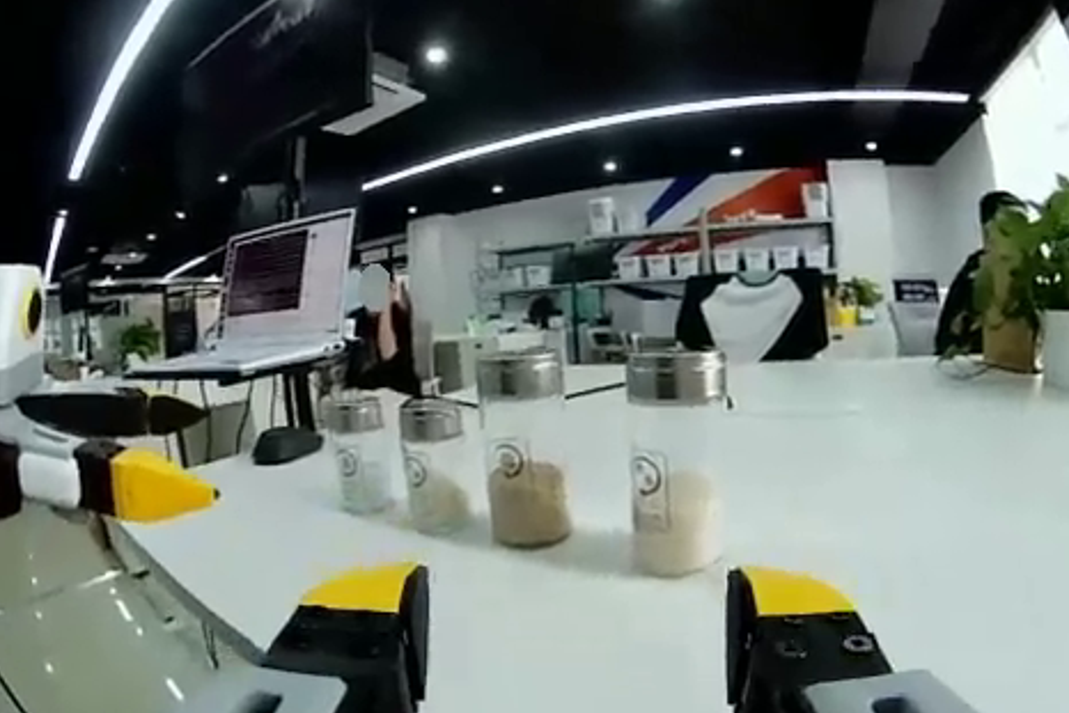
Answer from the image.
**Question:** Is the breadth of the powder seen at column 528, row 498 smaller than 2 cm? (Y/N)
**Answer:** N.

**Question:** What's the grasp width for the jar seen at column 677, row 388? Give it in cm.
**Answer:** 4.2 cm.

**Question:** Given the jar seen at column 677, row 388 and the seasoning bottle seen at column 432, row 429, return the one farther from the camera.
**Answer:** The seasoning bottle.

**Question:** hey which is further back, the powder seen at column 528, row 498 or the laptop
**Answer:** The laptop.

